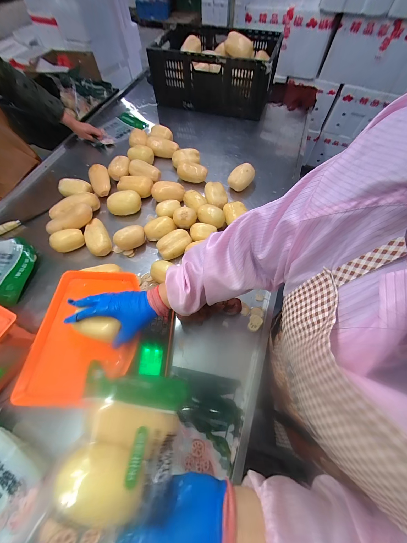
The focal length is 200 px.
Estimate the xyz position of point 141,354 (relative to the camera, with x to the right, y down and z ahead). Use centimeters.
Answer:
(-14.7, 19.6, 47.4)

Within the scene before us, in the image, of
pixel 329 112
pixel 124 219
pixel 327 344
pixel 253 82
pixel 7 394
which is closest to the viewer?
pixel 327 344

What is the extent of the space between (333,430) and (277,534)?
11.2 centimetres

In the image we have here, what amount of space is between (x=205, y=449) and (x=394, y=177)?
0.55m

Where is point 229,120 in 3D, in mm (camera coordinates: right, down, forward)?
(127, -750, 996)

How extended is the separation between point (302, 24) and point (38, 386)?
1.85m

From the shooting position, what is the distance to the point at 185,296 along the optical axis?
1.208 feet

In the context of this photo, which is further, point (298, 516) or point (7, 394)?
point (7, 394)

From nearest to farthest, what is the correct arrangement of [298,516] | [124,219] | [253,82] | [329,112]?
1. [298,516]
2. [124,219]
3. [253,82]
4. [329,112]

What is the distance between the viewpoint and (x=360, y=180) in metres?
0.20

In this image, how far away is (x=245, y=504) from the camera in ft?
0.78

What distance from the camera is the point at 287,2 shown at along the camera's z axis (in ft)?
3.19

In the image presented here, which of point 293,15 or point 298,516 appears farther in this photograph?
point 293,15

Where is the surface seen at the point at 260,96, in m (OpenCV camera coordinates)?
(0.268, -0.812, 0.932)

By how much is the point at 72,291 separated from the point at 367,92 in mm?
1781

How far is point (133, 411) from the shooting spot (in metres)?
0.27

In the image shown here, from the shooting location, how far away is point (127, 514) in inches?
8.54

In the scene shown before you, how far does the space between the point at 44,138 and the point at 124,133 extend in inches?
21.54

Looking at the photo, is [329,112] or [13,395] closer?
[13,395]

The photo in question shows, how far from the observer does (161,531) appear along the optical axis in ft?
0.71

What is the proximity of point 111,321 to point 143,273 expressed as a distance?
274 millimetres

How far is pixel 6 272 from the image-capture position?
2.024 ft

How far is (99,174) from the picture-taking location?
76.1cm
